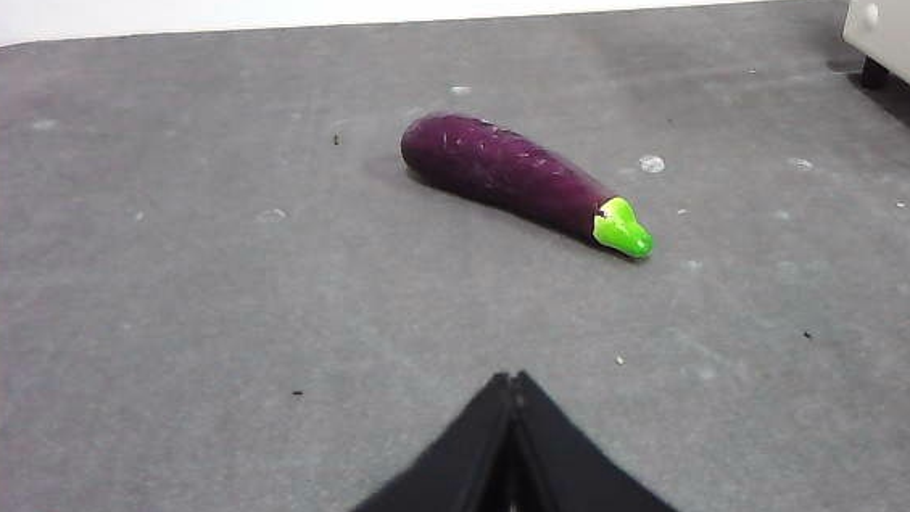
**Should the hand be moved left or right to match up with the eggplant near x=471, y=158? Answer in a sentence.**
Pretty sure it's left.

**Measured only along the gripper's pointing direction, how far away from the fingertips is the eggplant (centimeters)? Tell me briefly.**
28.8 cm more.

